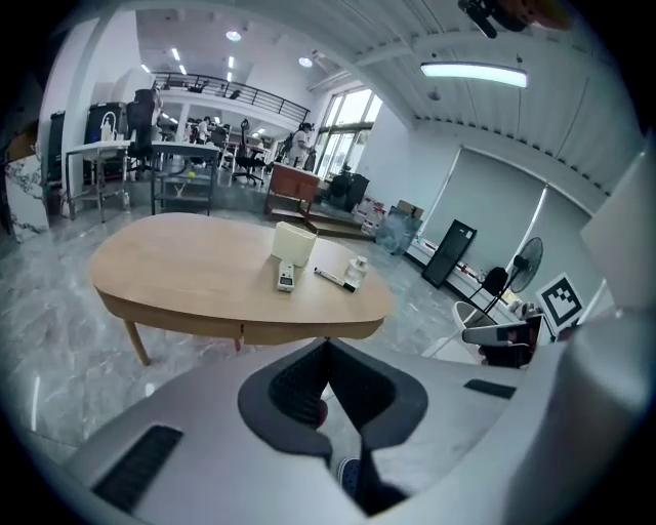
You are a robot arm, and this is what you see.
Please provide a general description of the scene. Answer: The photo shows a bright, spacious indoor workspace with a grey marbled floor, seen through a wide-angle lens. A light wooden table with rounded ends stands in front of the gripper and holds a few small objects. Desks, office chairs and a railed upper level are visible in the background, and a fan stands to the right.
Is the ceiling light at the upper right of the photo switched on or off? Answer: It is switched on.
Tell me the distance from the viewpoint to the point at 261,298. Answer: Approx. 1.1 ft
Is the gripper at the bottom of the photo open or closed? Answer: It appears to be open.
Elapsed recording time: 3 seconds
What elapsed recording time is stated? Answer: 3 seconds
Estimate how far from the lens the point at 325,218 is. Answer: Approx. 8.3 ft
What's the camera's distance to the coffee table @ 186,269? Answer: Approx. 1.0 ft
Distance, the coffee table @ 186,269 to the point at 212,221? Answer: Approx. 1.1 ft
